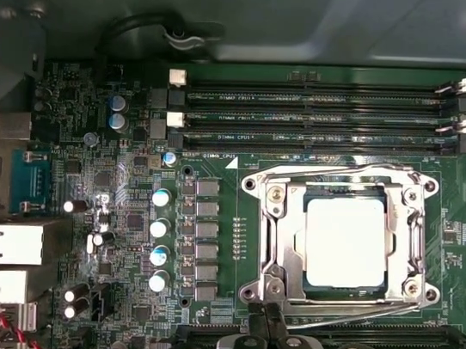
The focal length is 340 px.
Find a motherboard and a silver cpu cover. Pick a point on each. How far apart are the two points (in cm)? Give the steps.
Motherboard: pixel (335, 194), depth ≈ 17.0 cm
Silver cpu cover: pixel (341, 231), depth ≈ 16.6 cm
Difference in the image plane ≈ 1.8 cm
Depth difference = 17.0 − 16.6 = 0.4 cm
Total distance = √(difference in the image plane² + depth difference²) = √(1.8² + 0.4²) = 1.8 cm
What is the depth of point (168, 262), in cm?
17.1
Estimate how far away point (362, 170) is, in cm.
17.3
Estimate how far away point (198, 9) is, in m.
0.133
